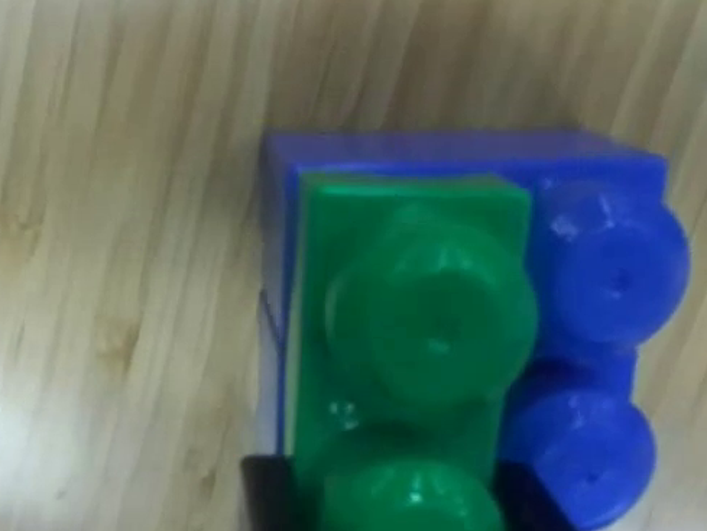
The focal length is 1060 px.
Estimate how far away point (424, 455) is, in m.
0.151
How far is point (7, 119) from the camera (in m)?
0.205
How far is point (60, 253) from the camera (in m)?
0.215
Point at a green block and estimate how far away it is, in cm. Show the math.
Location: (412, 336)
Opposite edges: (288, 399), (502, 406)
Size in the image = √((502 - 288)² + (406 - 399)²) = 214 px
Actual size ≈ 3.0 cm
Depth = focal length · actual size / size in the image = 1060 · 3.0 / 214 = 14.9 cm
